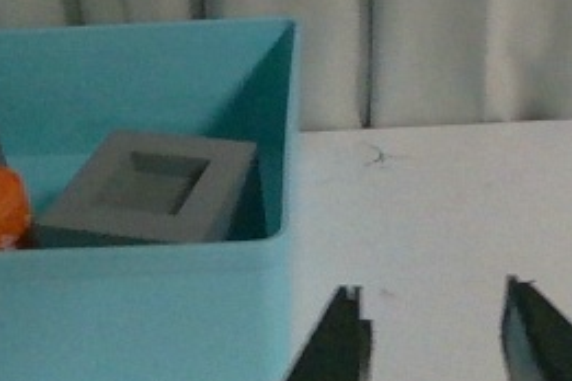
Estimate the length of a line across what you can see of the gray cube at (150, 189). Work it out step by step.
Real size ≈ 9.4 cm
Edge pixels: (66, 189), (244, 189)
Size in the image = 244 − 66 = 178 px
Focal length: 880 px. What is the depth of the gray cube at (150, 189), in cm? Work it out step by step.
Depth = focal length × real size ÷ size in the image = 880 × 9.4 ÷ 178 = 46.5 cm
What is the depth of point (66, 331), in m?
0.419
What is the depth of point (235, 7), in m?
0.590
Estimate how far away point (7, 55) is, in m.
0.591
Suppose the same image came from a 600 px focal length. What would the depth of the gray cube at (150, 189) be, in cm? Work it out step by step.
Depth = focal length × real size ÷ size in the image = 600 × 9.4 ÷ 178 = 31.7 cm
